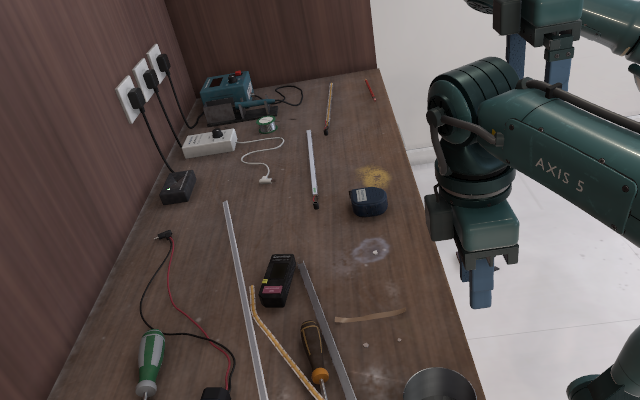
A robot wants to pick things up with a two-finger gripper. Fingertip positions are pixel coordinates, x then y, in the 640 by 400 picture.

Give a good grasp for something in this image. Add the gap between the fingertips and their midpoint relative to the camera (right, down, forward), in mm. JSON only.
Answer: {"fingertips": [[158, 198], [196, 193]], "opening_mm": 87, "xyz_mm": [-319, -9, 1106]}

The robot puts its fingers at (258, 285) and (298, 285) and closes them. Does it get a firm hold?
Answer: Yes

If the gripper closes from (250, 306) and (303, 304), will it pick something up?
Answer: No

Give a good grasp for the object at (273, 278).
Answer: [[254, 286], [305, 280]]

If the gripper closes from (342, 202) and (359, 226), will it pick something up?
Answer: No

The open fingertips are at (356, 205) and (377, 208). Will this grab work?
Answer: No

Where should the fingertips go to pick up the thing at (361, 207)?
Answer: [[347, 209], [392, 203]]

